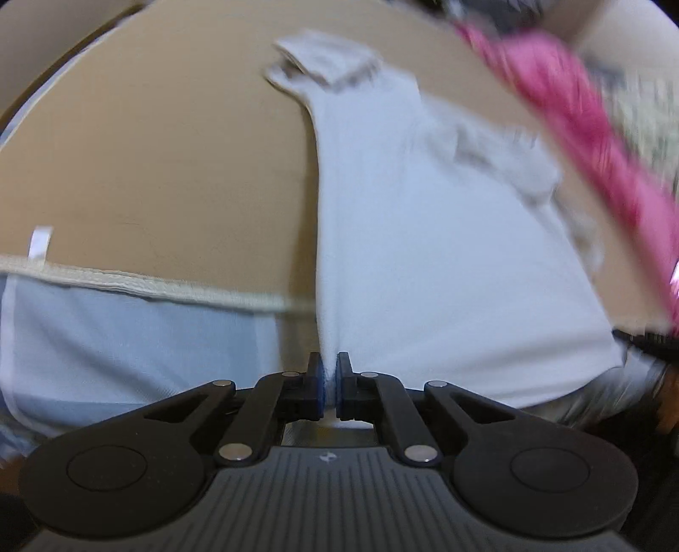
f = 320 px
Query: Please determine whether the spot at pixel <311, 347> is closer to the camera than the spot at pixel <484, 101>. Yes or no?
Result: Yes
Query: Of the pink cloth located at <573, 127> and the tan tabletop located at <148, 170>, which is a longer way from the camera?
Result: The pink cloth
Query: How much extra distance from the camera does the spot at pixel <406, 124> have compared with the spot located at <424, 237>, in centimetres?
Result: 10.3 centimetres
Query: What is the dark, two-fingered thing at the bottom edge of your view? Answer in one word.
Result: Gripper
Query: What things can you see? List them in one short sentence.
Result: I can see a white cloth item on a tan surface, bright pink fabric, pale blue-grey fabric along the front, and black gripper fingers.
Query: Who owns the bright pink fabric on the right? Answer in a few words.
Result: Can't tell from the photo.
